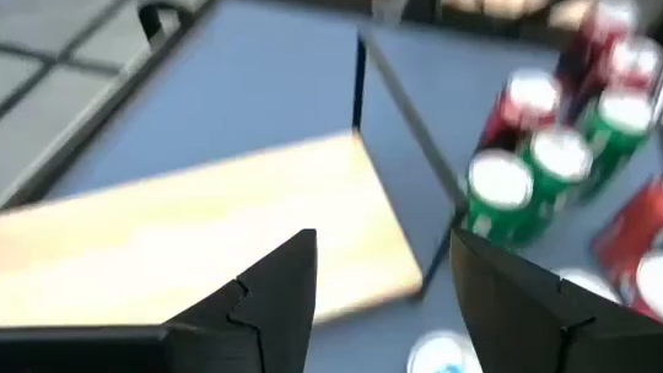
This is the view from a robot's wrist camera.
Of the spot at x=492, y=225 and the spot at x=310, y=149, the lower depth value goes to the spot at x=492, y=225.
The spot at x=354, y=12 sits deeper in the scene than the spot at x=68, y=205, by 27 cm.
From the spot at x=354, y=12 to the spot at x=379, y=260 it is 50 cm.
From the lens, the spot at x=379, y=260 is about 40 cm away.
